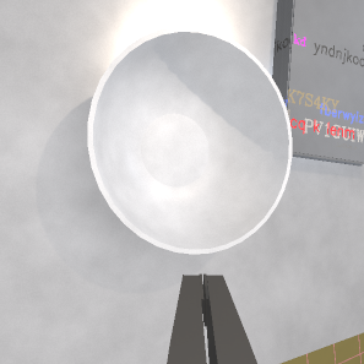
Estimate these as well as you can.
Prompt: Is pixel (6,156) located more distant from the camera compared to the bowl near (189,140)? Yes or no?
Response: no

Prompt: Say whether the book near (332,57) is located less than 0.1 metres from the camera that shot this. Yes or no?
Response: no

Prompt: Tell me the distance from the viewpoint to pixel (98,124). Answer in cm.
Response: approx. 18.9 centimetres

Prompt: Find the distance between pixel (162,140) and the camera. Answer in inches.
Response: approx. 9.4 inches

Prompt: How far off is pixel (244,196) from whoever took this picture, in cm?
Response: approx. 23.9 centimetres

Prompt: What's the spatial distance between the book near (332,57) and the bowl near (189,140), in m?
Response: approx. 0.151 metres

